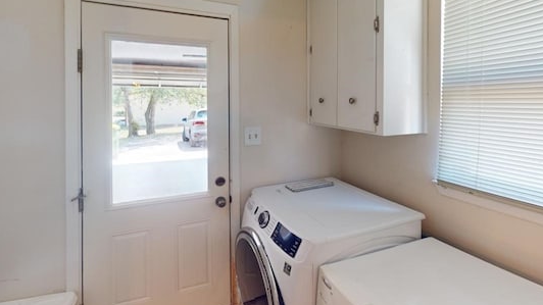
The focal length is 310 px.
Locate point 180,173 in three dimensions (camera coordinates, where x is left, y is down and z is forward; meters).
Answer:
(0.57, 0.13, 1.87)

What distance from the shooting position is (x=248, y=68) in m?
2.00

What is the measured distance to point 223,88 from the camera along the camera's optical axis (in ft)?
6.31

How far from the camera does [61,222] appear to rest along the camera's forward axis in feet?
5.26

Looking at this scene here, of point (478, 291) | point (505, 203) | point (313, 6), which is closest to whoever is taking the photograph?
point (478, 291)

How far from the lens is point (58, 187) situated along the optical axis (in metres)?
1.59

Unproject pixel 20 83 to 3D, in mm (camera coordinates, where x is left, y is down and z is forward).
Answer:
(1258, -348, 1496)

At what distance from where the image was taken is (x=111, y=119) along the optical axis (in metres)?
1.68

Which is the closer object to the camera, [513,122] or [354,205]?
[513,122]

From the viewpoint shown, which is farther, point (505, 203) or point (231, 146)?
point (231, 146)

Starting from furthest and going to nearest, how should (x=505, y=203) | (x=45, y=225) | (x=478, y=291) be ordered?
(x=45, y=225), (x=505, y=203), (x=478, y=291)

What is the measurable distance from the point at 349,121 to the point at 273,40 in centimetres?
78

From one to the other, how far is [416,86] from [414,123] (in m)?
0.19

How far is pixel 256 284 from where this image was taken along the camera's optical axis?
1.58 meters

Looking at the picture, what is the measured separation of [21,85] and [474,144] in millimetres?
2196

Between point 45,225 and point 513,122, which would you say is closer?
point 513,122

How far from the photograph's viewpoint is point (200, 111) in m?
1.89

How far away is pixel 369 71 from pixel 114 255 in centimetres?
173

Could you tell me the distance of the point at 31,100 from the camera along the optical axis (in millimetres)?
1515

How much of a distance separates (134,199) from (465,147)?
176 cm

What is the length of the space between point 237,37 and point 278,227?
1218mm

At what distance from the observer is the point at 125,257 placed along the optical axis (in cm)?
175

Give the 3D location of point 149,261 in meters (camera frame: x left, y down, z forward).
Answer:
(0.74, 0.66, 1.80)
